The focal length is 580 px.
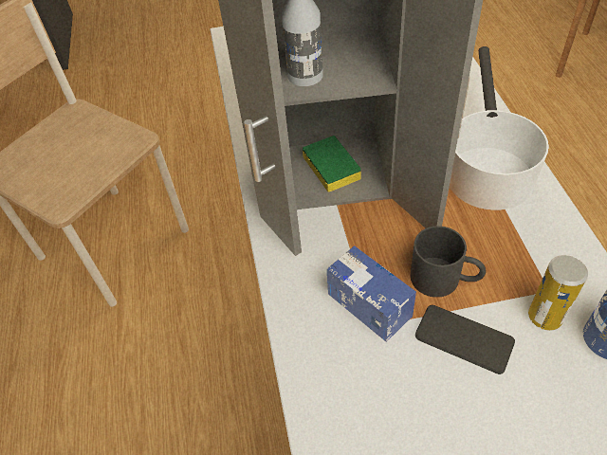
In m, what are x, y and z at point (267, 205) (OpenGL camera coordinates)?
(-0.062, 0.039, -1.022)

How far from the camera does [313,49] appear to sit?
88.5cm

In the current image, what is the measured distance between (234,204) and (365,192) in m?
1.224

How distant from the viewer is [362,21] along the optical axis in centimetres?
100.3

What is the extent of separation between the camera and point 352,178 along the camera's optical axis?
112.0 centimetres

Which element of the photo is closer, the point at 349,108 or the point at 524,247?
the point at 524,247

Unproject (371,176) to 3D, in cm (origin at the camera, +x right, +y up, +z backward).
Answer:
(13.2, 9.9, -113.8)

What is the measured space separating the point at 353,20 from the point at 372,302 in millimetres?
484

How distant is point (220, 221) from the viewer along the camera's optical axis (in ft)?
7.296

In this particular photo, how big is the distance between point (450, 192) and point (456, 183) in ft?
0.104

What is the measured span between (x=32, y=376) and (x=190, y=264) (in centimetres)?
61.8

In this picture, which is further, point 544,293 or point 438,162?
point 438,162

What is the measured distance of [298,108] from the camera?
1134 mm

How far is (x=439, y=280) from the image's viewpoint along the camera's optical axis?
0.925 meters

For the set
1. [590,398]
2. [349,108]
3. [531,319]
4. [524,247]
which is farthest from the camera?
[349,108]

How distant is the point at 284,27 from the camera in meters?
0.867

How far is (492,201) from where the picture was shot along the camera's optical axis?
3.464ft
